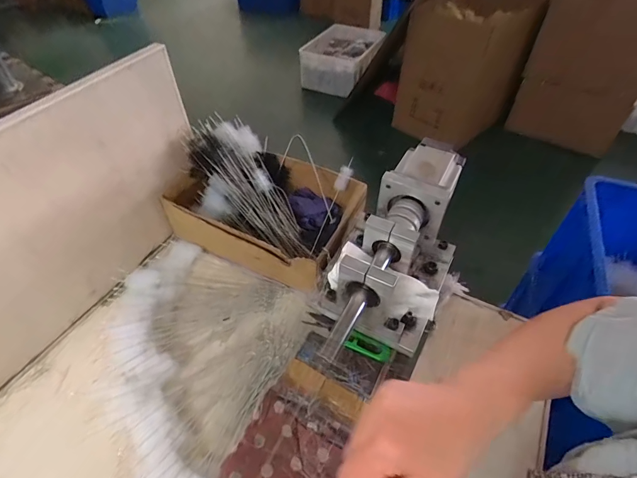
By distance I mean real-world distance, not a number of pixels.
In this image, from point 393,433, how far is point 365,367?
19.7cm

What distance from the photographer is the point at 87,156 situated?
465 mm

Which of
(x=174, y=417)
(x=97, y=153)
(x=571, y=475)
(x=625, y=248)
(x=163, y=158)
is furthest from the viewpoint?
(x=625, y=248)

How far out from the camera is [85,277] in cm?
51.3

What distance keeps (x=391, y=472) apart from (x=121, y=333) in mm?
382

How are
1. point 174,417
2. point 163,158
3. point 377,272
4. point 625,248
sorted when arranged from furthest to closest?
point 625,248 > point 163,158 > point 174,417 > point 377,272

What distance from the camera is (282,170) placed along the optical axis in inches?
25.62

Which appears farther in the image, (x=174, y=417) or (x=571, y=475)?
(x=174, y=417)

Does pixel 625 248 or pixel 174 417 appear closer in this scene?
pixel 174 417

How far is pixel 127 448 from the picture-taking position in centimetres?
39.8

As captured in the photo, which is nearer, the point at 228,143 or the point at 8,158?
the point at 8,158

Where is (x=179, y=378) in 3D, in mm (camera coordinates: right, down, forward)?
(-179, 181, 472)

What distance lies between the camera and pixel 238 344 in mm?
510

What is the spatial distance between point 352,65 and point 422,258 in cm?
251.4

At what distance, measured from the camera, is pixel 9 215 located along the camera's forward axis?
1.329 ft

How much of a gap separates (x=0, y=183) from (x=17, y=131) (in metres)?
0.06

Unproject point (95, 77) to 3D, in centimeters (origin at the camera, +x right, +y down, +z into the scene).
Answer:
(-27.1, -19.7, 44.5)

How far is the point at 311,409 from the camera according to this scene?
0.40m

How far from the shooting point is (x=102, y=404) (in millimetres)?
425

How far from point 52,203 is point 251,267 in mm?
271

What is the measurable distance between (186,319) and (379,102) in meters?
2.42

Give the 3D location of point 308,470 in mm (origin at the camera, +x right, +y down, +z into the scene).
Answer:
(-9, 225, 357)

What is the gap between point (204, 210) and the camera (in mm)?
610
